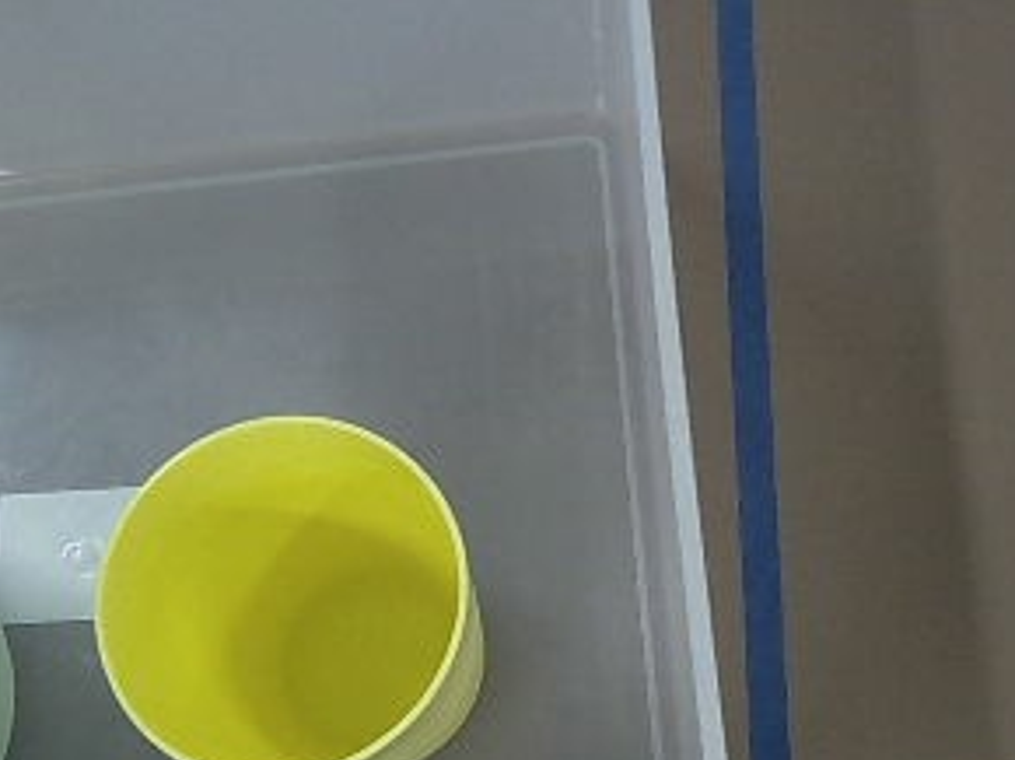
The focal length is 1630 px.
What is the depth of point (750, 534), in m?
0.416
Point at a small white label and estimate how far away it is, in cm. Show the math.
Location: (50, 537)
Opposite edges: (64, 492), (64, 618)
Span in pixels = 618 - 492 = 126 px
Actual span ≈ 3.3 cm
Distance = focal length × actual span / span in pixels = 1630 × 3.3 / 126 = 42.7 cm
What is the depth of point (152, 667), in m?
0.350
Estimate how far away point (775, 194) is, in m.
0.437
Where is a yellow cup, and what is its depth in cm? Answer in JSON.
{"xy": [292, 625], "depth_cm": 40.9}
